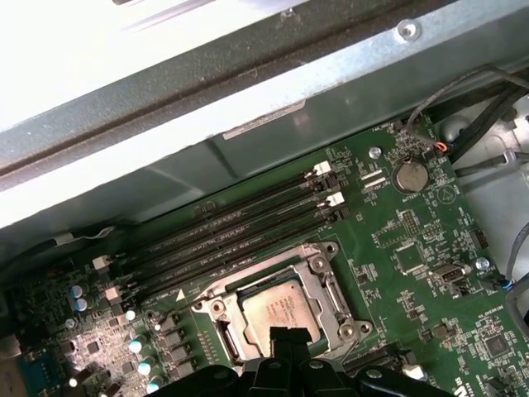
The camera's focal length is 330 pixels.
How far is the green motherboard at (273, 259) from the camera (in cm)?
21.8
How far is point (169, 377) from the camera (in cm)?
21.2
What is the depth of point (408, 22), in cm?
6.8
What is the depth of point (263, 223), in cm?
21.4
